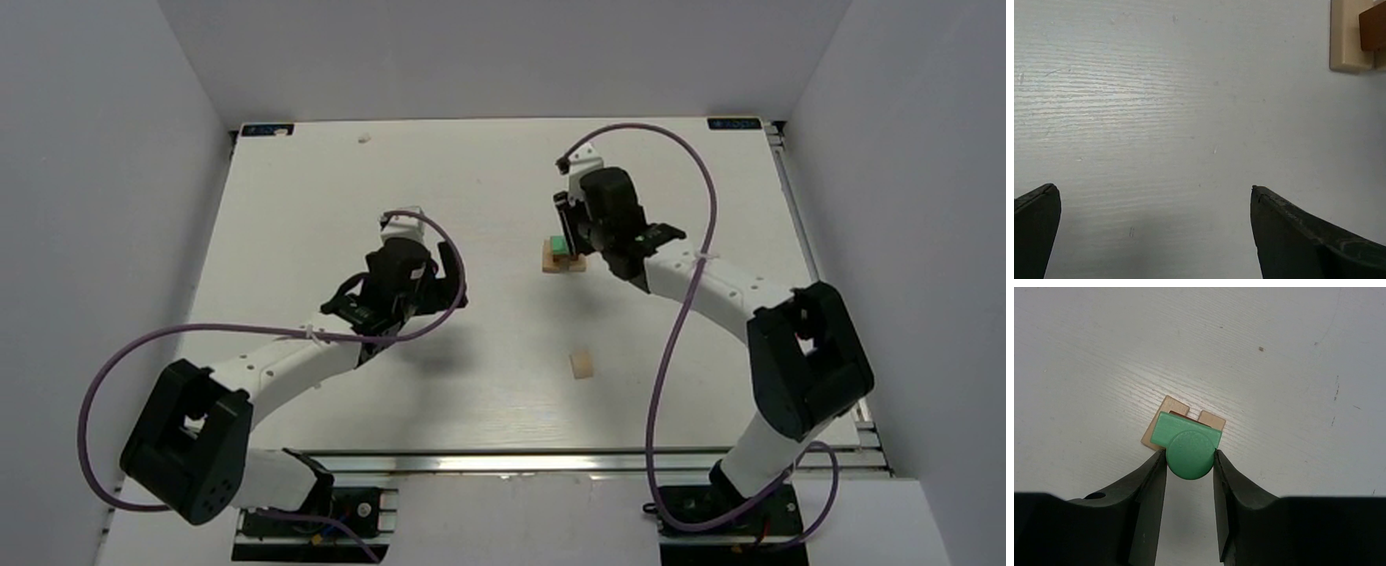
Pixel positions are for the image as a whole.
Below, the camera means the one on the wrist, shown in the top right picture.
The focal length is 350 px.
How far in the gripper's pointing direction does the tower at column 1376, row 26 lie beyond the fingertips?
About 6.1 in
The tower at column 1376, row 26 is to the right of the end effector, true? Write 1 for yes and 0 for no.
1
